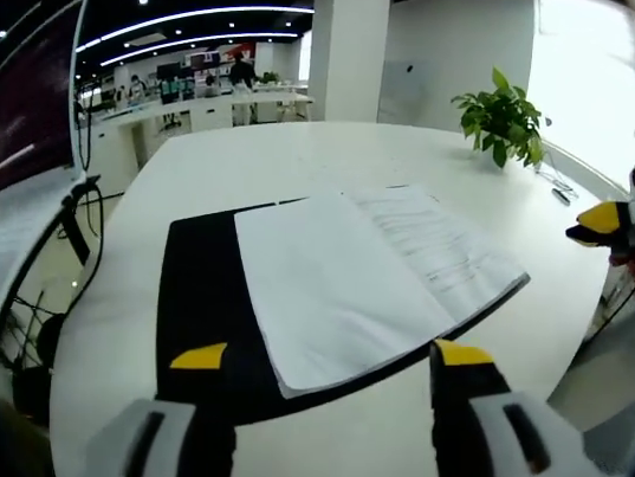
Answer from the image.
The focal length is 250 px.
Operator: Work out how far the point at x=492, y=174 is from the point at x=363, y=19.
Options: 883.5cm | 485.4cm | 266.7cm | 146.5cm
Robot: 266.7cm
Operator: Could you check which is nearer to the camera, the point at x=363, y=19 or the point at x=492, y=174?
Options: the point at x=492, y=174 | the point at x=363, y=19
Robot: the point at x=492, y=174
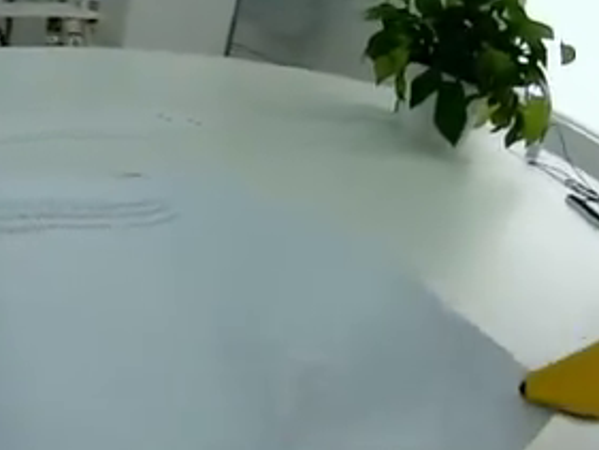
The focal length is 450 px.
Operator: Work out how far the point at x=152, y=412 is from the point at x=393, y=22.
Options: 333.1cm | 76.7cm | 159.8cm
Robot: 76.7cm
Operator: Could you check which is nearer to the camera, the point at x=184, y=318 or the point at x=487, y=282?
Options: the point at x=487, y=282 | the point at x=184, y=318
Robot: the point at x=184, y=318
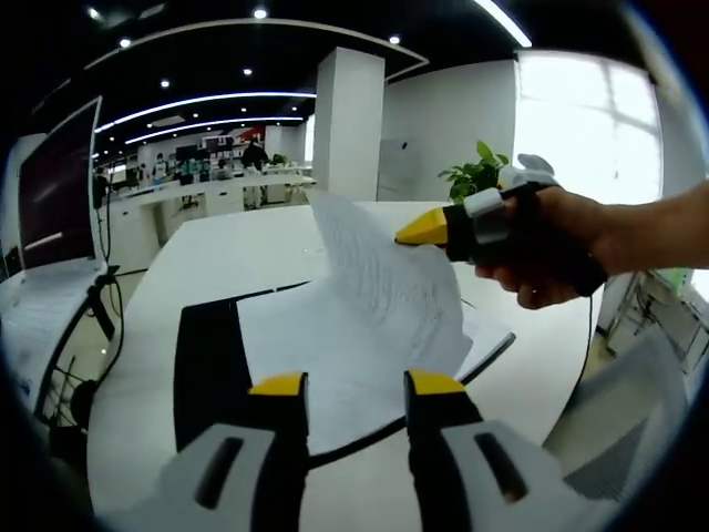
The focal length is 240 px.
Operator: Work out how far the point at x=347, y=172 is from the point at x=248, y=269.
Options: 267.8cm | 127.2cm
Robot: 267.8cm
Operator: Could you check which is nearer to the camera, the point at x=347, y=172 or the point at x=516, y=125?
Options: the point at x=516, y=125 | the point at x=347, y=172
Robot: the point at x=516, y=125
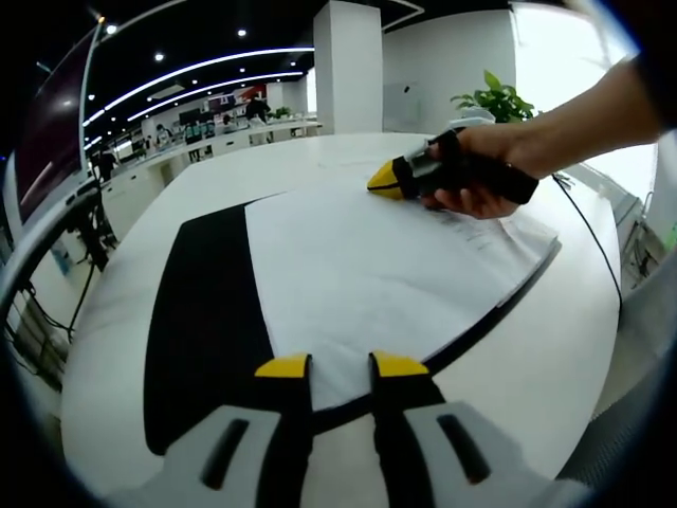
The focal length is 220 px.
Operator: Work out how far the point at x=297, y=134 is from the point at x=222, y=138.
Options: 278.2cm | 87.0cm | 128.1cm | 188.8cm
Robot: 278.2cm
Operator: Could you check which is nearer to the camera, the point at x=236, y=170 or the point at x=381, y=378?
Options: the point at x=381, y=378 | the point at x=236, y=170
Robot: the point at x=381, y=378
